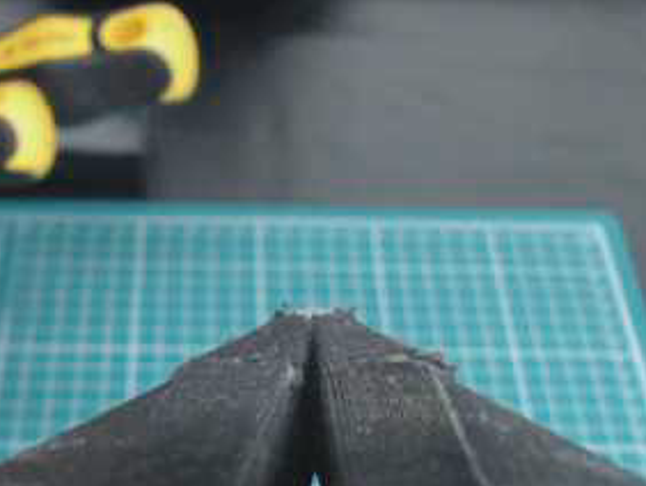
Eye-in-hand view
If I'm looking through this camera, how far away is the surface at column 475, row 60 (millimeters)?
The surface at column 475, row 60 is at a depth of 700 mm.
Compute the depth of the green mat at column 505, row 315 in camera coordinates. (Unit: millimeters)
Looking through the camera, the green mat at column 505, row 315 is about 566 mm away.
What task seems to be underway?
No clear task is visible; the closed gripper is just held over a gridded cutting mat.
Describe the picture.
Dark, worn gripper fingers point over a teal gridded mat on a grey surface, with blurry yellow and black handles at the upper left.
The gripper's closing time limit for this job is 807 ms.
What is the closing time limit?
The closing time limit is 807 ms.
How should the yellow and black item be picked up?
Gently, by one of its handles.
